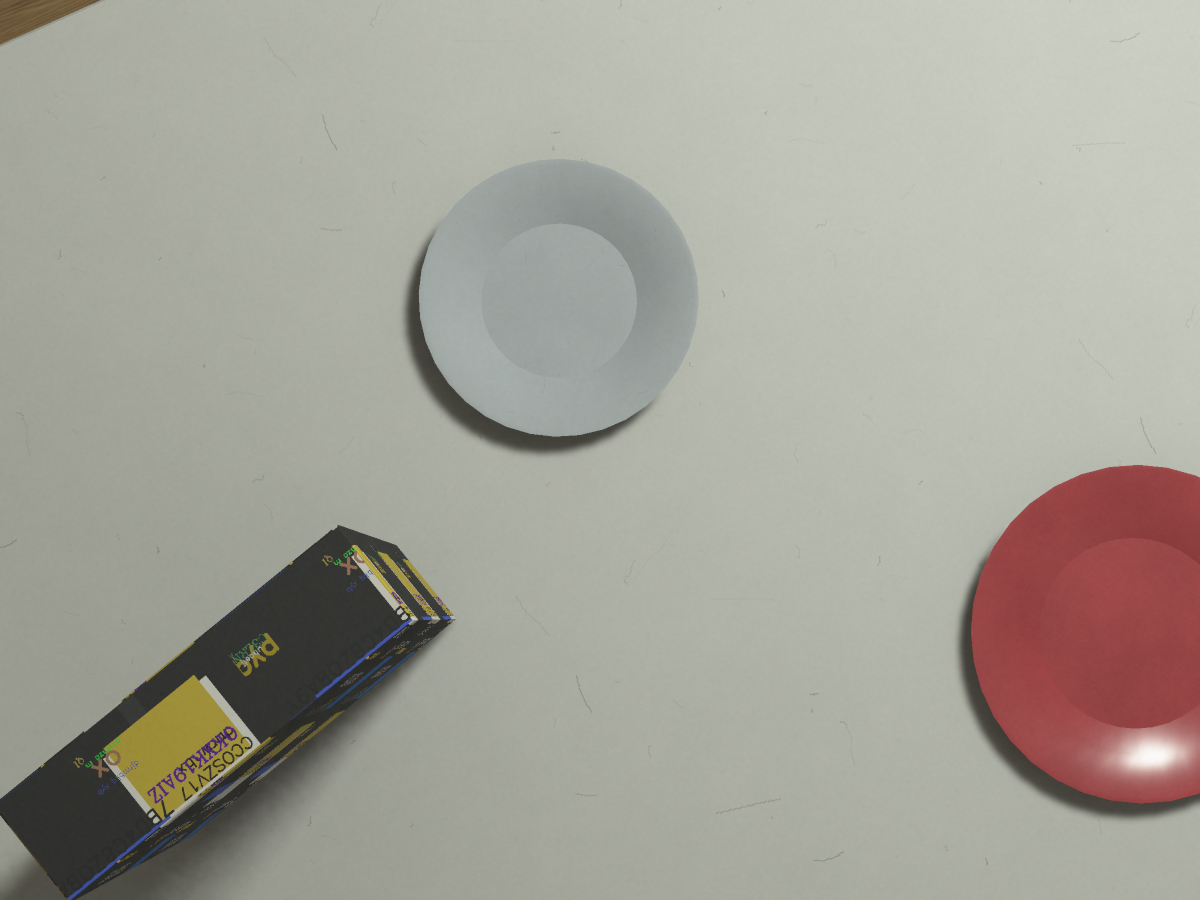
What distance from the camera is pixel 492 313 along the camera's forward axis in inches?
50.30

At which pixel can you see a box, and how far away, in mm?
[225, 710], 975 mm

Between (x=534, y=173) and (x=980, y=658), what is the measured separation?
0.379m

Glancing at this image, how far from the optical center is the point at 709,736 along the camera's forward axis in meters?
1.264

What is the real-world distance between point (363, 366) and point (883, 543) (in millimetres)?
320

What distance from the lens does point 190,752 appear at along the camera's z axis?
0.974m

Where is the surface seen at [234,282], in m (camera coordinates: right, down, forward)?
(-0.214, -0.098, 1.283)

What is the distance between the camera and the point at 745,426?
1.277 m

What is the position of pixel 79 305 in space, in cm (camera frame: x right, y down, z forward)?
(-30.4, -8.4, 128.2)

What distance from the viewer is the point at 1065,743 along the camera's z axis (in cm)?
125.2

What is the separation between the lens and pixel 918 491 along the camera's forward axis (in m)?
1.274

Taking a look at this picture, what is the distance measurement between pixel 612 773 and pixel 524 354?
0.812ft

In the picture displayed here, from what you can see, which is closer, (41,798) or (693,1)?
(41,798)

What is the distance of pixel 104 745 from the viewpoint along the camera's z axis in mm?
974

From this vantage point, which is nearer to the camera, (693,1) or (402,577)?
(402,577)

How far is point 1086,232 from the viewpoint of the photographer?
1286 mm

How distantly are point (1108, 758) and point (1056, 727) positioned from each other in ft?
0.112

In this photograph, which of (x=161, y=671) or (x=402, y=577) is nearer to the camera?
(x=161, y=671)
